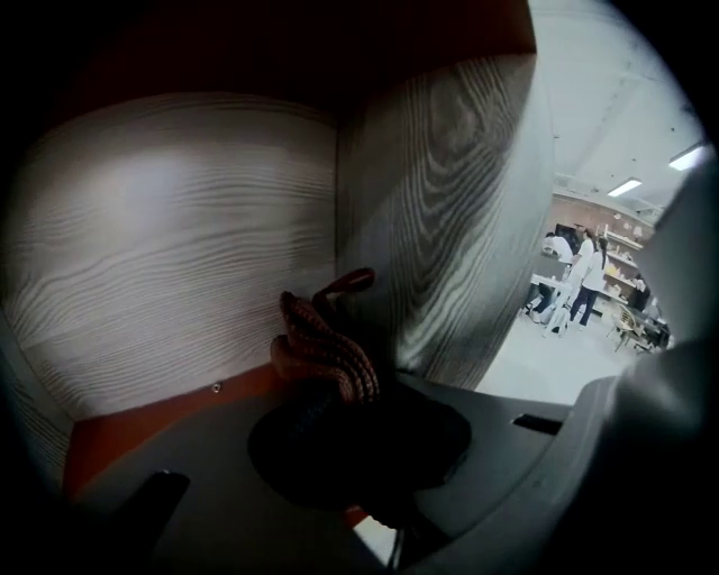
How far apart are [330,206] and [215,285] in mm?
105

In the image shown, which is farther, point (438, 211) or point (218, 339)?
point (218, 339)

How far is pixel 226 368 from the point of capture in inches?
4.28

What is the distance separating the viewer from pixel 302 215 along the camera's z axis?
11.8cm

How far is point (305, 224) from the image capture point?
12.2 cm

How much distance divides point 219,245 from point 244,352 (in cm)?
8.5

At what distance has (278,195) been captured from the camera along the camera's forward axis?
10.2cm

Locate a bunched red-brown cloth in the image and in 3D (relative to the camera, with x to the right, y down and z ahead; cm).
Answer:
(326, 348), at (-1.7, 3.2, 8.4)

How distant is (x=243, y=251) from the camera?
0.327ft

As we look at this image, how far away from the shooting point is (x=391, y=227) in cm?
9.8

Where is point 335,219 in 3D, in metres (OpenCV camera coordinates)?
(-0.021, -0.058, 0.138)

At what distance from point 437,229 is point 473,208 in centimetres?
2.0

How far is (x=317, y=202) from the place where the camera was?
122 mm

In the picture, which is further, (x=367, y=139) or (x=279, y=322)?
(x=279, y=322)

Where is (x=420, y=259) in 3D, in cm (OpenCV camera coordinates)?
(3.3, -1.5, 8.8)

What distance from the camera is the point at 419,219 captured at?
83 millimetres

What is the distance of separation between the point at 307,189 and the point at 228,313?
108 mm

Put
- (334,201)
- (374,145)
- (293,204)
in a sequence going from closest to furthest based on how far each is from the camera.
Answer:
(374,145), (293,204), (334,201)

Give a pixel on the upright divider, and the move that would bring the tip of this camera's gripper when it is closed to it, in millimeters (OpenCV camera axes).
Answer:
[449,225], offset (35, -83, -38)
